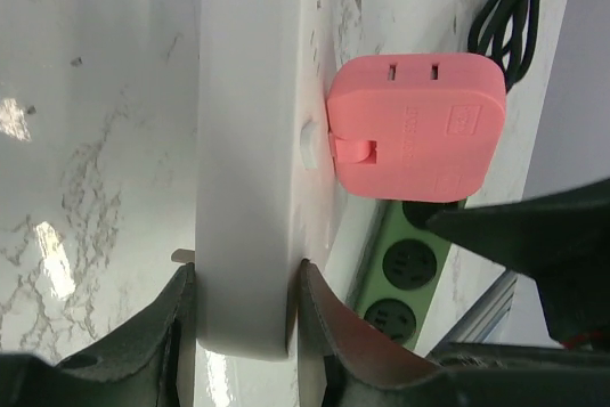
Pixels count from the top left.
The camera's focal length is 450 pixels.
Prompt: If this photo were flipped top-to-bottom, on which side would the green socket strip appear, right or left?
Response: right

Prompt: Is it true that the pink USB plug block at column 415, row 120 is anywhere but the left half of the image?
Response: yes

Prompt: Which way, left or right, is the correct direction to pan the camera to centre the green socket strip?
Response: right

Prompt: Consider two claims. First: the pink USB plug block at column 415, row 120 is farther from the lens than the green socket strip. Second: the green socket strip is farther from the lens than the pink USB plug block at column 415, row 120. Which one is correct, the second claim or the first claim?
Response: the second claim

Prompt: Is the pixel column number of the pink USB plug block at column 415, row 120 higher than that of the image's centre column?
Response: yes

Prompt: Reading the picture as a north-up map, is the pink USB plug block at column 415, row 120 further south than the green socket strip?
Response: no

